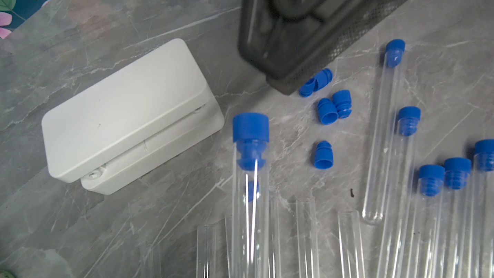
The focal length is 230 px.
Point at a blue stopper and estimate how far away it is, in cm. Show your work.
Location: (323, 161)
Edges: (323, 141), (323, 169)
Size in the image = 169 − 141 = 28 px
Physical size ≈ 2.3 cm
Distance = focal length × physical size ÷ size in the image = 230 × 2.3 ÷ 28 = 18.9 cm
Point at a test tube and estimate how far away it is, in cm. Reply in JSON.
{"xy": [401, 164], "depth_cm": 19.2}
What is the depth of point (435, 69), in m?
0.212
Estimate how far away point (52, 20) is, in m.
0.331
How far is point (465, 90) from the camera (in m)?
0.202
